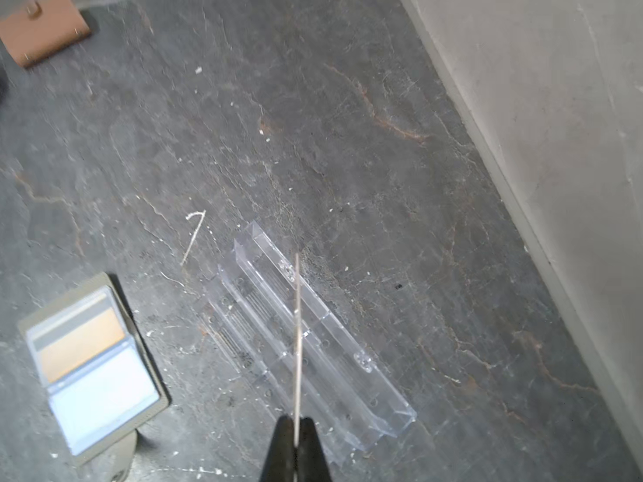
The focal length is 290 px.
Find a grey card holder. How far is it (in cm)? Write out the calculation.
Pixel: (107, 399)
Edges: (62, 296), (133, 453)
Size in pixels = √((133 − 62)² + (453 − 296)²) = 172 px
True size ≈ 17.6 cm
Depth = focal length × true size ÷ size in pixels = 290 × 17.6 ÷ 172 = 29.7 cm
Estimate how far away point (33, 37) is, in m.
0.393
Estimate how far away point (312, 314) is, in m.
0.337
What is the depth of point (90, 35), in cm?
41.6
